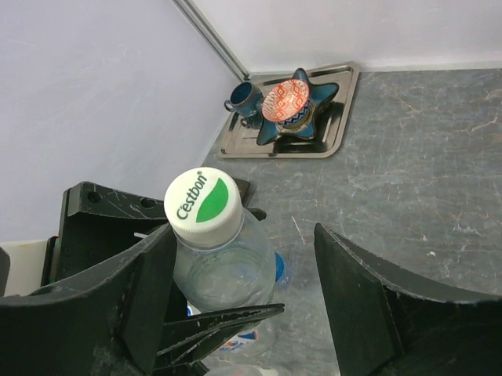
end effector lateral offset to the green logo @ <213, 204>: Left 1.3 centimeters.
